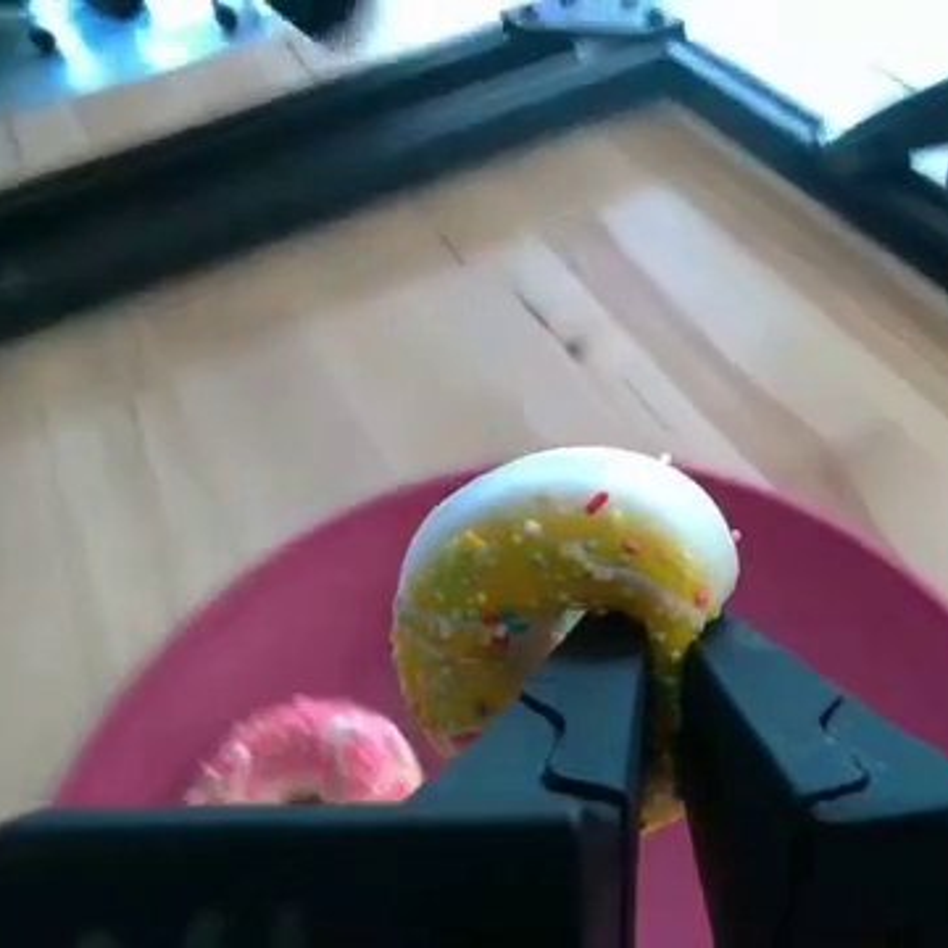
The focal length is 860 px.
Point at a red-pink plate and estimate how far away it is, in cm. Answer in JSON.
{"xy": [288, 635], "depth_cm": 19.4}
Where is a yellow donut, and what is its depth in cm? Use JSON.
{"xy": [580, 530], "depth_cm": 9.0}
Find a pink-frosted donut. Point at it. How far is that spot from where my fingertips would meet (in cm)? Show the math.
Where the fingertips would meet: pixel (660, 623), depth ≈ 10.9 cm
Pink-frosted donut: pixel (317, 751), depth ≈ 17.4 cm
Forward = object depth - fingertip depth = 17.4 - 10.9 = 6.5 cm
Right of the fingertips ≈ -6.4 cm
Down from the fingertips ≈ 3.8 cm
Straight-line distance = √(forward² + right² + down²) = √(6.5² + (-6.4)² + 3.8²) = 9.9 cm
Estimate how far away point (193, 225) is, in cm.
31.8
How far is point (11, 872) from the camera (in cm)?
3.5
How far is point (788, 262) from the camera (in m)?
0.293
